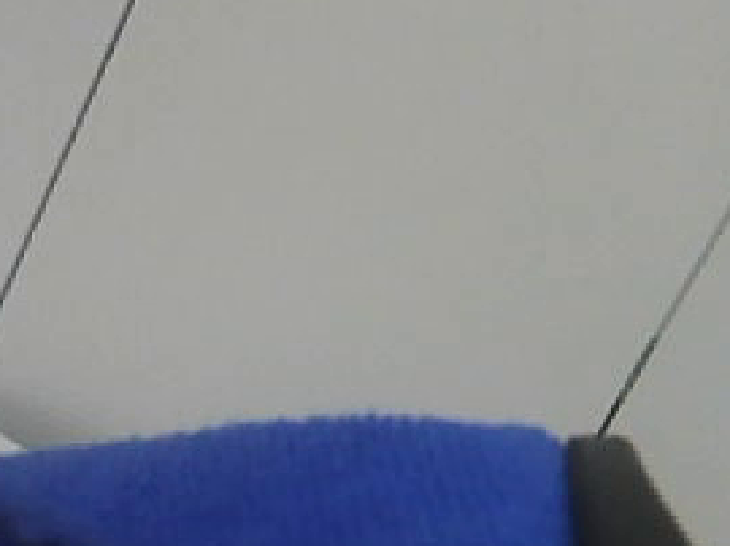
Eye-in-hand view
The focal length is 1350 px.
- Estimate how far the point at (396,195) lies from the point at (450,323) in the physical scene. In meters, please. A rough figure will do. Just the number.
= 0.06
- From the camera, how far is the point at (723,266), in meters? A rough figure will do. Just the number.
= 0.52
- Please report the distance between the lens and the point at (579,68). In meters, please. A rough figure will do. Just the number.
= 0.52
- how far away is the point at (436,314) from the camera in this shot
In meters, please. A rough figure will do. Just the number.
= 0.57
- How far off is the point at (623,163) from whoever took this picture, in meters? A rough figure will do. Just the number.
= 0.52
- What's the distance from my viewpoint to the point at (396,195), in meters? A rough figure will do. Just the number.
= 0.56
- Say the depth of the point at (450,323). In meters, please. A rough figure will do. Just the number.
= 0.57
